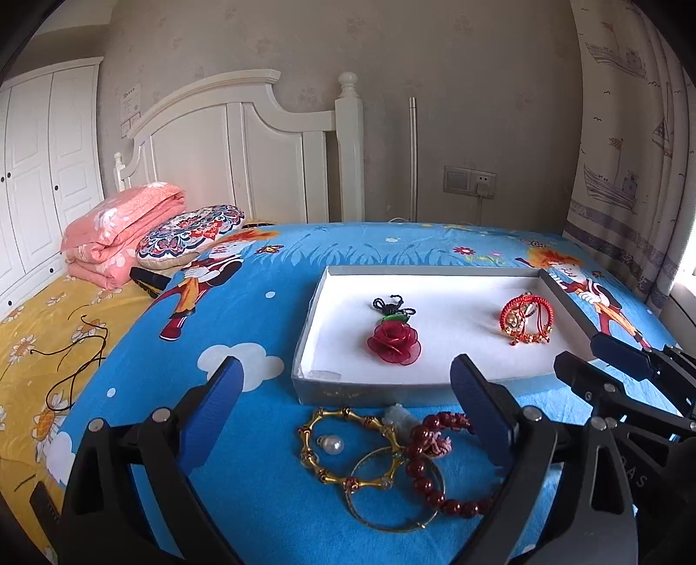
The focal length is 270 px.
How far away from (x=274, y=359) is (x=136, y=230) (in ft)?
3.20

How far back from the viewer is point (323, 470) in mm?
135

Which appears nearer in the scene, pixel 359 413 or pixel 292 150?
pixel 359 413

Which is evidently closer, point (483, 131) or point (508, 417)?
point (508, 417)

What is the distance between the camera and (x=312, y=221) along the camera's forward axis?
0.93 metres

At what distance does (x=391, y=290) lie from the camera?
11.96 inches

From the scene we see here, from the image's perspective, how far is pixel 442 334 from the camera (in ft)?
0.81

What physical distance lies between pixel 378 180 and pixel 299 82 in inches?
18.19

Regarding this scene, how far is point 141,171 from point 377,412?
5.276 feet

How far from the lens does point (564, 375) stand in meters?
0.11

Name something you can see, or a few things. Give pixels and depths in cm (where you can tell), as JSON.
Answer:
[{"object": "red rose brooch", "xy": [393, 343], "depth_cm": 21.4}, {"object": "black cord", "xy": [81, 367]}, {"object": "folded pink quilt", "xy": [117, 230]}, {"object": "white headboard", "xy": [242, 147], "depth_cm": 85.4}, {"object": "red braided bracelet", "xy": [525, 320]}, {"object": "wall socket", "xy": [470, 179], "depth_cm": 74.7}]

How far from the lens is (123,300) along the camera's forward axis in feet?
2.10

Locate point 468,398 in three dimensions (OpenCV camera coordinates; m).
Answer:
(0.047, 0.044, 0.090)

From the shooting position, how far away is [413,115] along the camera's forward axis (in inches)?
24.91

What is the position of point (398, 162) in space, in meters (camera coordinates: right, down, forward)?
(0.166, -0.398, 0.791)

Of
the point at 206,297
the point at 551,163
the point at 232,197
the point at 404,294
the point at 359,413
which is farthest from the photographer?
the point at 232,197

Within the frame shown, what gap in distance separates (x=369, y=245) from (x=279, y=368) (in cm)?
28.0

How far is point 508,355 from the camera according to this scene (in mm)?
213
